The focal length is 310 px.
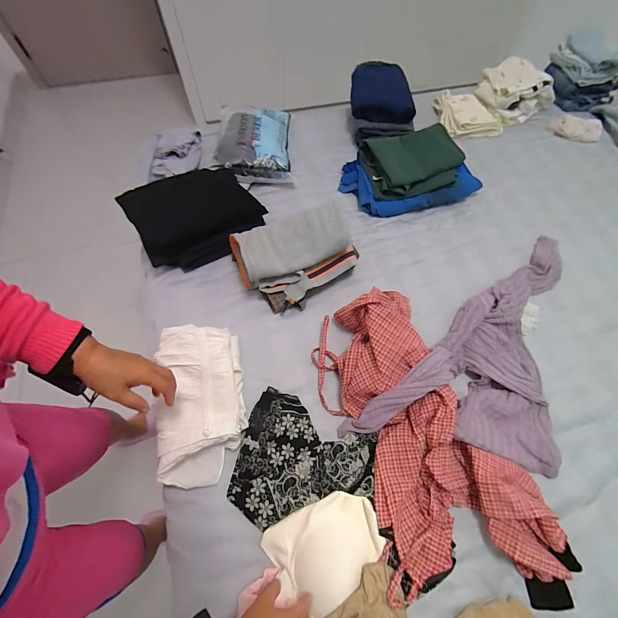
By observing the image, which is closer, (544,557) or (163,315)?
(544,557)

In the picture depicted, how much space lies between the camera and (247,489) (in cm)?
56.8

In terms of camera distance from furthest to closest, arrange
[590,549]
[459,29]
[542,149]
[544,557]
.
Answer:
[542,149], [459,29], [590,549], [544,557]

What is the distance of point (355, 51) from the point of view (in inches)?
41.27

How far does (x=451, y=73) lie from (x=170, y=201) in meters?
1.148

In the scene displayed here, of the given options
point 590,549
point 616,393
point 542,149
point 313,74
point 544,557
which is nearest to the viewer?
point 544,557

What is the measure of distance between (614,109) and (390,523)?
5.248 feet

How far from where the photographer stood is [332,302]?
2.612 ft

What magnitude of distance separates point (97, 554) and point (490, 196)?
4.290 ft

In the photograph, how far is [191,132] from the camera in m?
0.991

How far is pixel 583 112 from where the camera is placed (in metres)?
1.178

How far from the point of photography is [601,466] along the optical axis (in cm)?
63.9

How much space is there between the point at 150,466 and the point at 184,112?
2097 mm

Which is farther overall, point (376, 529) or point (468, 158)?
point (468, 158)

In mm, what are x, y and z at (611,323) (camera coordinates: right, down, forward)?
(776, 36, 799)

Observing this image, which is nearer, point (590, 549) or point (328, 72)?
point (590, 549)

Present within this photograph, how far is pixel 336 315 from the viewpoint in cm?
72.1

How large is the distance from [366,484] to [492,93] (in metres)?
1.397

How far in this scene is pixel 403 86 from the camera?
3.306ft

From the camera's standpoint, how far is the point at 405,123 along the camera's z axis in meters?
0.994

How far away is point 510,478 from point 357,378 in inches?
12.76

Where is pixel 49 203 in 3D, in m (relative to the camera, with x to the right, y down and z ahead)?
(-1.350, -0.548, 1.620)

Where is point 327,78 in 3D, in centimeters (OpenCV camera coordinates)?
(7.4, -90.7, 122.3)
